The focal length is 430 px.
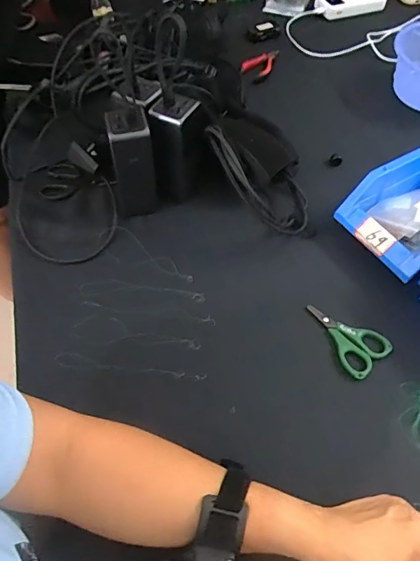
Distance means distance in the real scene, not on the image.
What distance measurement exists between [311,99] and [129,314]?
20.64 inches

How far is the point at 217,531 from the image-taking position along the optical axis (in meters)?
0.321

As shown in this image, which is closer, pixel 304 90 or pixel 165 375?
pixel 165 375

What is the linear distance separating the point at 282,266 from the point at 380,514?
0.920 ft

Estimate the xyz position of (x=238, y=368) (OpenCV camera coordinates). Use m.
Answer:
(0.030, 0.094, 0.459)

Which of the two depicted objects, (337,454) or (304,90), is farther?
(304,90)

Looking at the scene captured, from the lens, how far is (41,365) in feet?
1.506

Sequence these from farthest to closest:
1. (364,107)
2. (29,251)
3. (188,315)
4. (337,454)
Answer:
(364,107) > (29,251) > (188,315) > (337,454)

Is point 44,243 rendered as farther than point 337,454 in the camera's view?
Yes

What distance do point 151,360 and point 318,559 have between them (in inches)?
9.34

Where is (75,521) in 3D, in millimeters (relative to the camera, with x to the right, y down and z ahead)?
(-108, 193, 342)

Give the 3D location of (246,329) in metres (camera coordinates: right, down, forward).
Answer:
(0.041, 0.055, 0.484)

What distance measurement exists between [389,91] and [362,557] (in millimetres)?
727

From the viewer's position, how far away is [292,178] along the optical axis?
61.7cm

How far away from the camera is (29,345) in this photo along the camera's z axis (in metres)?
0.473

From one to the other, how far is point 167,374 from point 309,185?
0.363 m

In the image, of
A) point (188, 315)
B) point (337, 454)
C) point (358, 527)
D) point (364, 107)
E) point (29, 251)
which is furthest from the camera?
point (364, 107)

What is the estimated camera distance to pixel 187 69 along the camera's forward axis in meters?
0.610

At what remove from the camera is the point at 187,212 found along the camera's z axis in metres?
0.586

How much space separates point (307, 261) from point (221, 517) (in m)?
0.311

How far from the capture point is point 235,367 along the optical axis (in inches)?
18.07

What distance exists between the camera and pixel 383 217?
0.538 m

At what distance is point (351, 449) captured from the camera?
41.6cm
